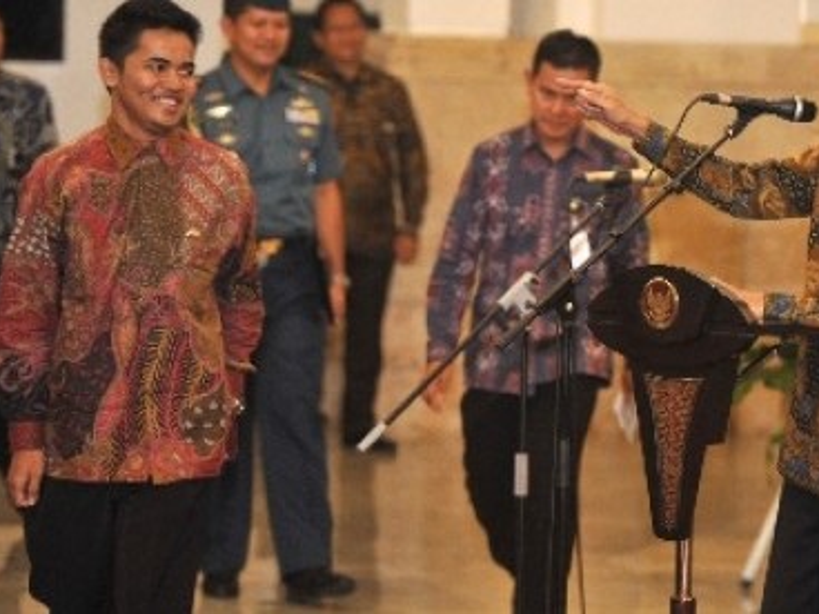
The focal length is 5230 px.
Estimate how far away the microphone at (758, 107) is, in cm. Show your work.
Edges: (699, 99), (818, 111)
True size across the line of sight: about 24.8 cm
Apparent size = sqrt((818 - 699)^2 + (111 - 99)^2) = 120 px
Distance from the camera = focal length * true size / apparent size = 5230 * 24.8 / 120 = 1080.9 cm
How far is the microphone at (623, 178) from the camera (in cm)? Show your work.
Edges: (581, 175), (666, 177)
True size across the line of sight: about 21.6 cm
Apparent size = sqrt((666 - 581)^2 + (177 - 175)^2) = 85 px
Distance from the camera = focal length * true size / apparent size = 5230 * 21.6 / 85 = 1329.0 cm
